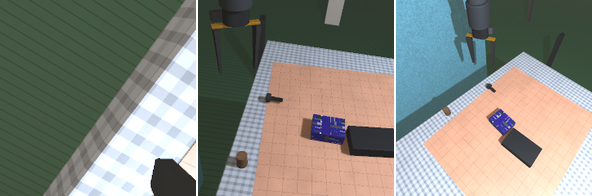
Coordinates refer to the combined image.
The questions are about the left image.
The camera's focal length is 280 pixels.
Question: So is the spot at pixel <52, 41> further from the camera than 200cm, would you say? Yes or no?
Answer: no

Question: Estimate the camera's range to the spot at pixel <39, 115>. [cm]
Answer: 113.4cm

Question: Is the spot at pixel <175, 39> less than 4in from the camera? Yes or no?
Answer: no

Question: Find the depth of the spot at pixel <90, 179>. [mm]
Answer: 175mm

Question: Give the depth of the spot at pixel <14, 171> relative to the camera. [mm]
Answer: 1193mm

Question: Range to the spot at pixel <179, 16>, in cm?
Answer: 17.5cm

